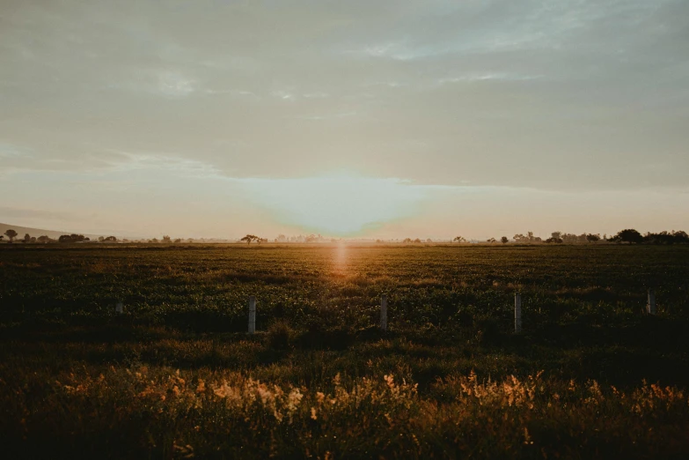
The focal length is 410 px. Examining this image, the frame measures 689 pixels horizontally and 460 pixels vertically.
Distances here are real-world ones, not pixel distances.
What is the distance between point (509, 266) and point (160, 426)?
4093cm

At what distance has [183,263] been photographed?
4453 cm

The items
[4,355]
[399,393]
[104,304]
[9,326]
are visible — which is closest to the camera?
[399,393]

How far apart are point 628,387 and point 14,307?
72.2 ft

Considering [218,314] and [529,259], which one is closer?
[218,314]

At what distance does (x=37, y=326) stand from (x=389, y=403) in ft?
46.6

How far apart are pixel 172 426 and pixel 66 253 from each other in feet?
254

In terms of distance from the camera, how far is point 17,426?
13.9 feet

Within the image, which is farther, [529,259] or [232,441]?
[529,259]

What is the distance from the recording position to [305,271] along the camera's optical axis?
34.2 metres

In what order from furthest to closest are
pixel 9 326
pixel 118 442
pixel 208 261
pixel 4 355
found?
1. pixel 208 261
2. pixel 9 326
3. pixel 4 355
4. pixel 118 442

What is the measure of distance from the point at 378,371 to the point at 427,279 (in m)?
19.4

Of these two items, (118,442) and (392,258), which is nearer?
(118,442)

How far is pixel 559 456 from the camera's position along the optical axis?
378cm

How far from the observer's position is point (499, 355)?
10.4 meters

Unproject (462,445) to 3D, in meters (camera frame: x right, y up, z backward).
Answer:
(1.14, -2.09, -3.93)

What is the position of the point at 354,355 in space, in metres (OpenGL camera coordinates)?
(0.25, -3.22, -10.41)

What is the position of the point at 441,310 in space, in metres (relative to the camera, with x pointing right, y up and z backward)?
(4.00, -3.33, -16.78)

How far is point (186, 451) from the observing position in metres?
3.75

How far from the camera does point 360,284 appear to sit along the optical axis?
2464 centimetres

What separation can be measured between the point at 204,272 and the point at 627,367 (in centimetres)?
2981

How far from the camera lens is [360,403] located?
16.8 ft

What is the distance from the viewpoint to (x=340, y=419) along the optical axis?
4625mm
